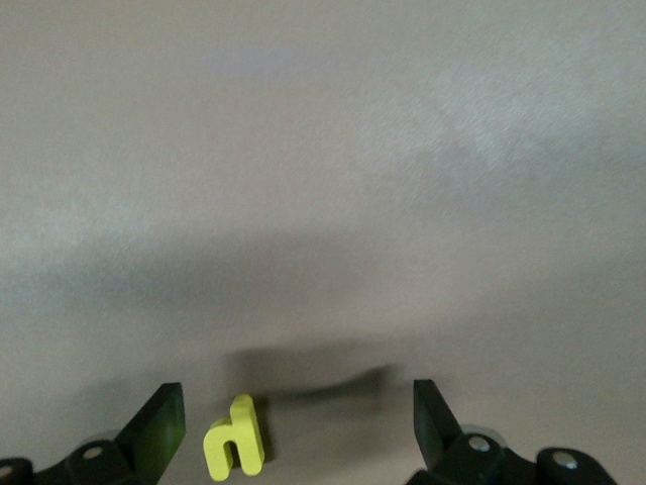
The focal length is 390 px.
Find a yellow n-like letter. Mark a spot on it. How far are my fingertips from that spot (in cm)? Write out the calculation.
Where the fingertips would meet: pixel (299, 386), depth ≈ 16.4 cm
Yellow n-like letter: pixel (238, 429), depth ≈ 16.5 cm
Forward = object depth - fingertip depth = 16.5 - 16.4 = 0.1 cm
Right of the fingertips ≈ -2.6 cm
Down from the fingertips ≈ 1.9 cm
Straight-line distance = √(forward² + right² + down²) = √(0.1² + (-2.6)² + 1.9²) = 3.2 cm
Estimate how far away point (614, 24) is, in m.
0.157
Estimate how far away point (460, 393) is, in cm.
17.1
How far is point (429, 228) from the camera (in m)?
0.165
